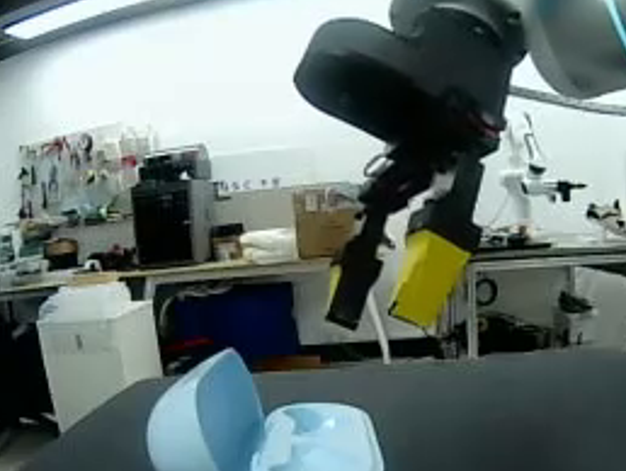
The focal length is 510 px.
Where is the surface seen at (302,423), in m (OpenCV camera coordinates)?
(-0.002, 0.039, 0.102)

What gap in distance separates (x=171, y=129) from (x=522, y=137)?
84.22 inches

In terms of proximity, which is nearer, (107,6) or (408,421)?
(408,421)

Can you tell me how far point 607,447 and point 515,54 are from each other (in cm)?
31.6

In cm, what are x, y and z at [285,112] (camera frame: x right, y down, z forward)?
(-17.2, -75.7, 309.5)

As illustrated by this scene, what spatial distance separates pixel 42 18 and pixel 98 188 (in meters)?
1.26

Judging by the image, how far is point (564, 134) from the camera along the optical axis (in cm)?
278.6

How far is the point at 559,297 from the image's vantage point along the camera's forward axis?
2.81 m

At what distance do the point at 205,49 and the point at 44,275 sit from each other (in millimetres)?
1777

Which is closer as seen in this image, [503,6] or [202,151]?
[503,6]

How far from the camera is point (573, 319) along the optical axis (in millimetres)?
2549

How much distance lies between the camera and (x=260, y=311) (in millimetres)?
2764

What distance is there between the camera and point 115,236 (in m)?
3.25

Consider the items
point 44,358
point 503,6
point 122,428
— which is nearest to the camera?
point 503,6

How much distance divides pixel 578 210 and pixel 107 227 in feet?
9.64

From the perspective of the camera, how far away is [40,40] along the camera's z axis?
10.976 feet

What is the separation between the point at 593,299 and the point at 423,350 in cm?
110.7

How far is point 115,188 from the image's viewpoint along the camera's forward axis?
3245mm

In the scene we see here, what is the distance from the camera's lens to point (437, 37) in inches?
10.58

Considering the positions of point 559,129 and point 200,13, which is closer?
point 559,129

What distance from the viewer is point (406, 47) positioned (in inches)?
10.20

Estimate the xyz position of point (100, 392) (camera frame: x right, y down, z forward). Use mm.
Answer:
(-957, 674, 2074)

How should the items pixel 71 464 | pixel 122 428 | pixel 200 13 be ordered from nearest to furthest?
pixel 71 464 < pixel 122 428 < pixel 200 13
